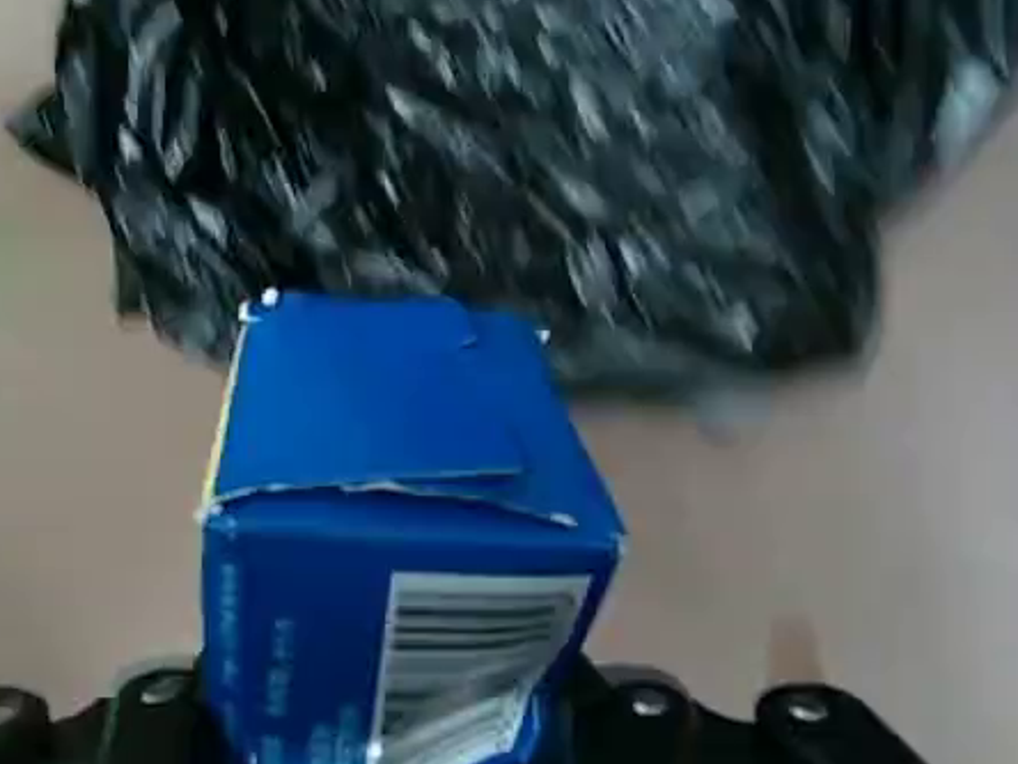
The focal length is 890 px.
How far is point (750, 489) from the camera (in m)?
0.38
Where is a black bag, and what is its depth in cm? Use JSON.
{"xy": [594, 49], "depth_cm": 33.9}
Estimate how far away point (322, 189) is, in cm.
40.1
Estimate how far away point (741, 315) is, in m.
0.33
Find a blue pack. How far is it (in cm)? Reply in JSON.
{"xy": [411, 528], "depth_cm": 9.0}
